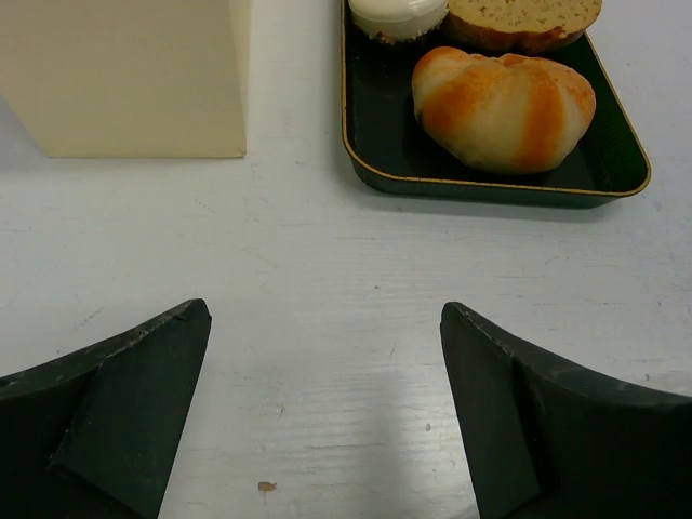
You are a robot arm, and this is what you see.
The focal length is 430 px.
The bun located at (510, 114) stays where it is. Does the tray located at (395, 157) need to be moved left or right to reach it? Right
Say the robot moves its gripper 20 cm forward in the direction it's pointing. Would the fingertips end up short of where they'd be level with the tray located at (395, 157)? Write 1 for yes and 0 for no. 0
